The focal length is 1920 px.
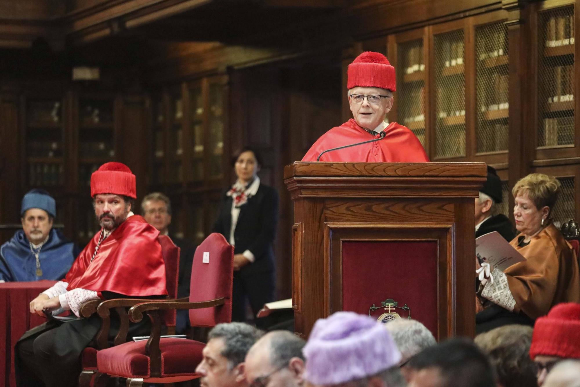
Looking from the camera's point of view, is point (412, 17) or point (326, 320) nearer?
point (326, 320)

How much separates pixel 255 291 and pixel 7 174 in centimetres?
591

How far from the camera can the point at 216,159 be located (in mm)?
19094

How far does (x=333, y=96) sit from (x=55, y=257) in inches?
227

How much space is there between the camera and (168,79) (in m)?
20.2

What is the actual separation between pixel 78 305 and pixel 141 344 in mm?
839

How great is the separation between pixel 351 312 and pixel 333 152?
8.40 ft

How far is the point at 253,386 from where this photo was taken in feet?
18.4

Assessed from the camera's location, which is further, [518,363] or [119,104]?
[119,104]

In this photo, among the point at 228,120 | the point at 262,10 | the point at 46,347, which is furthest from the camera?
the point at 228,120

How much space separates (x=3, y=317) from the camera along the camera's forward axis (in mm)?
10945

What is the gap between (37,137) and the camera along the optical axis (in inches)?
813

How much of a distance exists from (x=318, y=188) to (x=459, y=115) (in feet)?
24.7

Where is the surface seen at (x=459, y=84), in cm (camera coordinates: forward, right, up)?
(1382, 122, 78)

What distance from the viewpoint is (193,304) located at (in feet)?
29.8

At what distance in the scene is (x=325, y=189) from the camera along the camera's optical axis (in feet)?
21.1

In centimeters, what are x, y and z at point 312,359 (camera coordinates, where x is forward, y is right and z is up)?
(452, 5, -39)

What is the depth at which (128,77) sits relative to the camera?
20891 mm

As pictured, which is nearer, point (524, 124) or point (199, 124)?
point (524, 124)

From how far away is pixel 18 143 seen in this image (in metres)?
20.2

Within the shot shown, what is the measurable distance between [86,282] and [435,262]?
411 centimetres

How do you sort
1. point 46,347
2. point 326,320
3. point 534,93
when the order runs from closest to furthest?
point 326,320, point 46,347, point 534,93

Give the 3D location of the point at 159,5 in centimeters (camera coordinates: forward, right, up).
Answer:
(1591, -109, 156)
